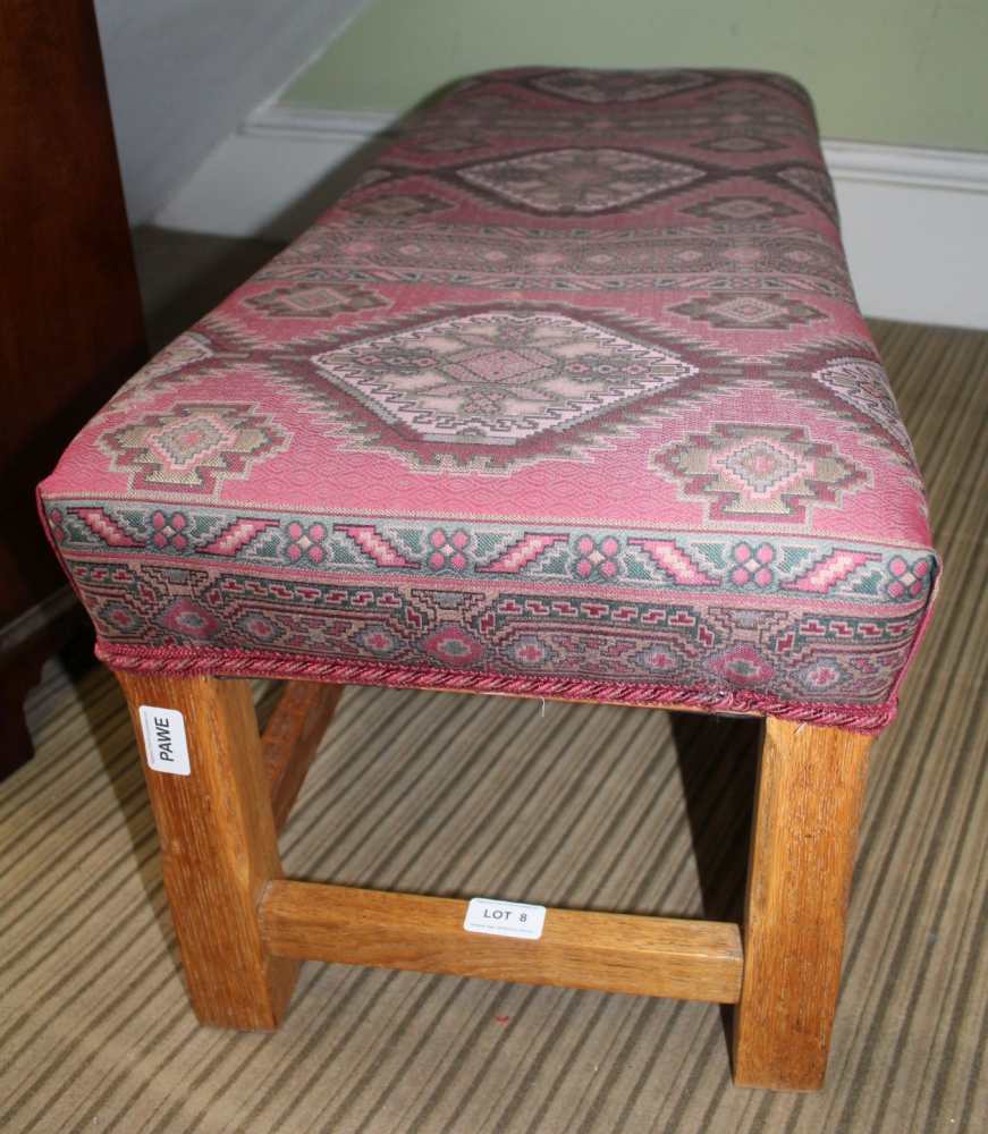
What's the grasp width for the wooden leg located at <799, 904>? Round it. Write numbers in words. two inches
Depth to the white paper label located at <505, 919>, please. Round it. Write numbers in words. forty-two inches
